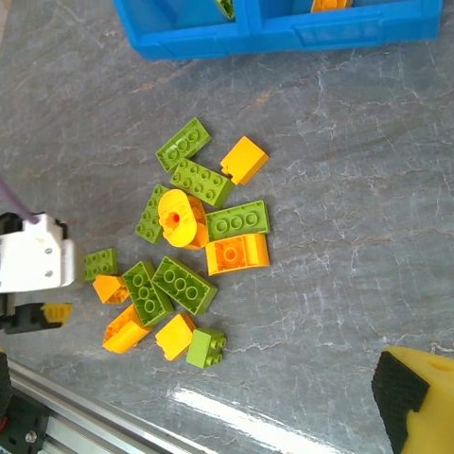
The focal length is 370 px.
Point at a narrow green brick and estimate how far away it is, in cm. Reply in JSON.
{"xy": [173, 278], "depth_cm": 39.3}
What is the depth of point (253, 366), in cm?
34.8
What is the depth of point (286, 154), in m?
0.370
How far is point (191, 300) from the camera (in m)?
0.376
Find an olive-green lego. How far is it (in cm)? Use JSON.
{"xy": [148, 229], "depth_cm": 42.5}
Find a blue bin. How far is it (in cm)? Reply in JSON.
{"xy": [381, 26], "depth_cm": 29.8}
